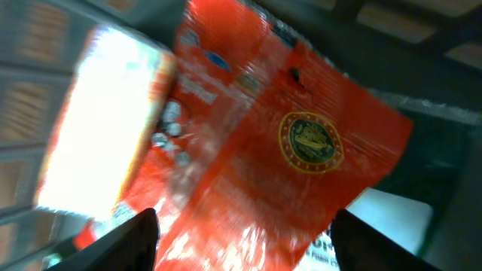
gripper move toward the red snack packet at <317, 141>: right by 1.2 inches; up by 1.0 inches; forward by 0.7 inches
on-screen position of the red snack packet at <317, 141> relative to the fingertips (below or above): above
